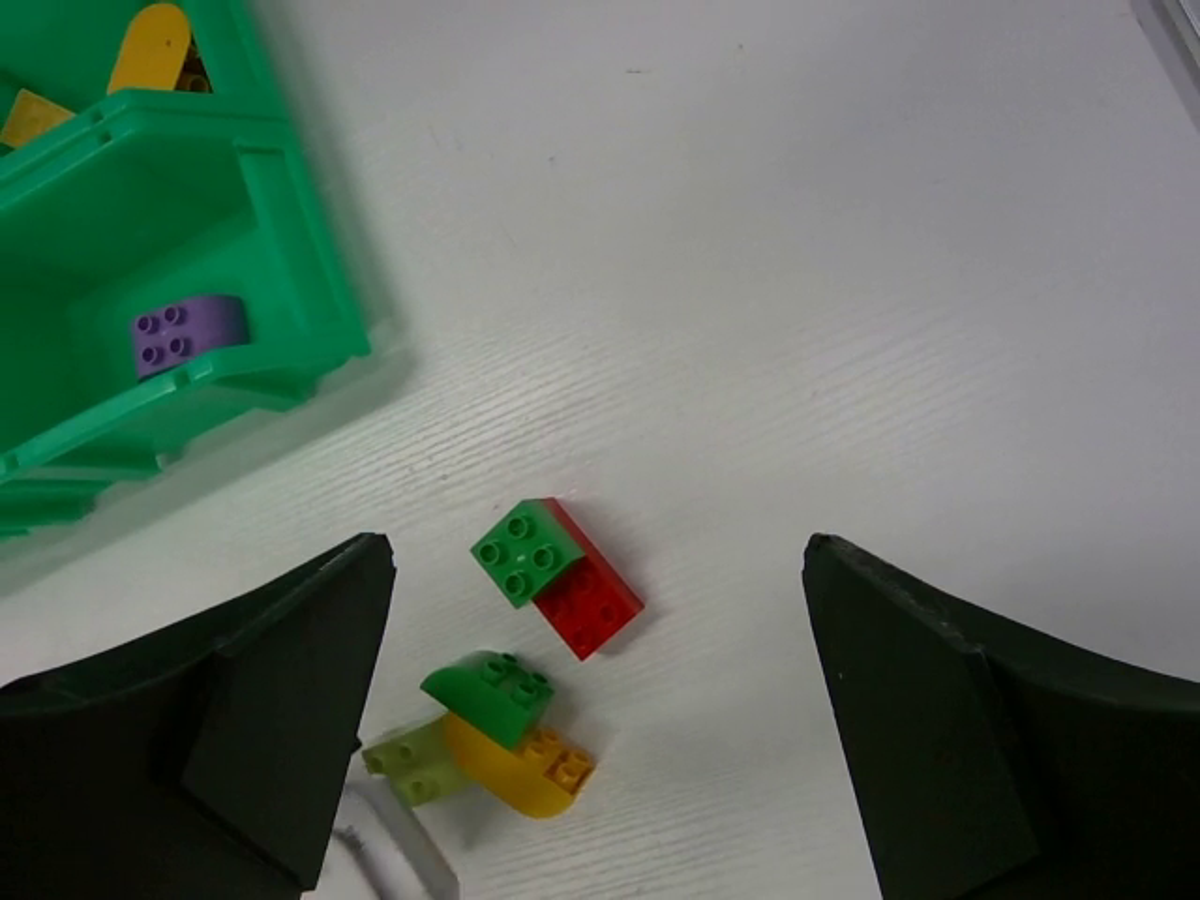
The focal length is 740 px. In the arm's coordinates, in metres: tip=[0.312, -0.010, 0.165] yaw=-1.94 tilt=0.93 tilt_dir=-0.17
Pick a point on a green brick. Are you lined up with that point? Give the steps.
Green brick: pixel (527, 552)
Where the gripper would land, going straight down: (702, 513)
Offset right in the picture ≈ -0.064 m
Offset up in the picture ≈ -0.014 m
Picture right, in the arm's axes = (cos(yaw), sin(yaw)) = (cos(-1.94), sin(-1.94)) = (-0.361, -0.933)
Picture up, in the arm's axes = (-sin(yaw), cos(yaw)) = (0.933, -0.361)
Move = offset right × picture right + offset up × picture up = -0.064 × (-0.361, -0.933) + (-0.014) × (0.933, -0.361) = (0.010, 0.065) m
New position = tip + move = (0.312, -0.010) + (0.010, 0.065) = (0.322, 0.055) m
Length of the move = √(0.010² + 0.065²) = 0.066 m
Lined up (within 0.02 m)? 0.066 ≥ 0.02, so no
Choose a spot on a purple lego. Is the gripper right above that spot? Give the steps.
Purple lego: pixel (194, 327)
Where the gripper would land, going straight down: (702, 513)
Offset right in the picture ≈ -0.242 m
Offset up in the picture ≈ 0.089 m
Picture right, in the arm's axes = (cos(yaw), sin(yaw)) = (cos(-1.94), sin(-1.94)) = (-0.361, -0.933)
Picture up, in the arm's axes = (-sin(yaw), cos(yaw)) = (0.933, -0.361)
Move = offset right × picture right + offset up × picture up = -0.242 × (-0.361, -0.933) + 0.089 × (0.933, -0.361) = (0.170, 0.194) m
New position = tip + move = (0.312, -0.010) + (0.170, 0.194) = (0.482, 0.184) m
Length of the move = √(0.170² + 0.194²) = 0.258 m
Lined up (within 0.02 m)? 0.258 ≥ 0.02, so no
